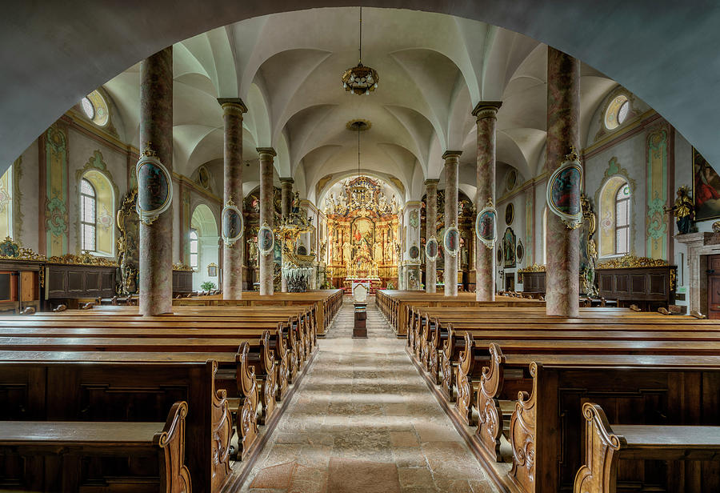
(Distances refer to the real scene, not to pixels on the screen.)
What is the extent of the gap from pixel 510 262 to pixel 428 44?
15064 mm

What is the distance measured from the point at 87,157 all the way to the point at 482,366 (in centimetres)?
1411

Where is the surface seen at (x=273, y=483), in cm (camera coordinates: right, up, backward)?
(-68, -186, -304)

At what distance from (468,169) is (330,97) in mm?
11839

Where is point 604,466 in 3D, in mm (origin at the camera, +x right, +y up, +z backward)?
(1192, -1071, -1896)

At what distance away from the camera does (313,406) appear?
4793mm

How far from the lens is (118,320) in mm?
5477

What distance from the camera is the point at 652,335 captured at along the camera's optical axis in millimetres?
4148

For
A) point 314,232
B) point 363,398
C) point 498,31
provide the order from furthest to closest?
1. point 314,232
2. point 498,31
3. point 363,398

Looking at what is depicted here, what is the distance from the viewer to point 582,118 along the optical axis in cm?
1489

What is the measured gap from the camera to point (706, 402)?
229 cm

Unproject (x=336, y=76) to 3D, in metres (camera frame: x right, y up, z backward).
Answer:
(-0.88, 6.34, -14.49)

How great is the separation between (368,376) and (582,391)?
164 inches

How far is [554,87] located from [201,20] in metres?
5.82

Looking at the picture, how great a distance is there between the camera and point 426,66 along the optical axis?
13.4 metres

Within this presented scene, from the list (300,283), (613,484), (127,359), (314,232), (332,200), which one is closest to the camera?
(613,484)

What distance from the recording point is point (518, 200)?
21719 mm

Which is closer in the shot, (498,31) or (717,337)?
(717,337)

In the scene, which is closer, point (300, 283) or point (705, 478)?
point (705, 478)

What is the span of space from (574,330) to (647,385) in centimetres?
239

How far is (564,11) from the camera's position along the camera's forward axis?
108 inches

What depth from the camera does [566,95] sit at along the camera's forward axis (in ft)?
21.2

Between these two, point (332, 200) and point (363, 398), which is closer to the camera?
point (363, 398)
